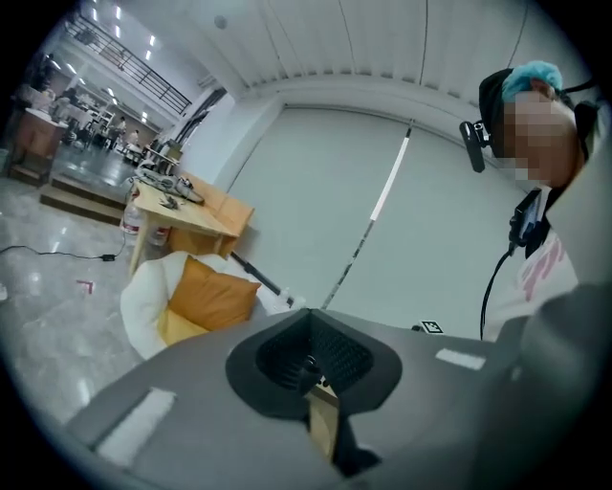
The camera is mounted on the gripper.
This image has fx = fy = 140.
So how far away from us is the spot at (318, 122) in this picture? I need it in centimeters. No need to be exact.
approximately 145 centimeters
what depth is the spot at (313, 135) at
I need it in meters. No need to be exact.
approximately 1.43 meters
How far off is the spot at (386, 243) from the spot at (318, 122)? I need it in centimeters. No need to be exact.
approximately 159 centimeters
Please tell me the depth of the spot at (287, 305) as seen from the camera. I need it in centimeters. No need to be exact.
approximately 111 centimeters
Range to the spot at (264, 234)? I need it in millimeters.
approximately 1409 millimeters
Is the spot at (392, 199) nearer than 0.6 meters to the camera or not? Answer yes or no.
no
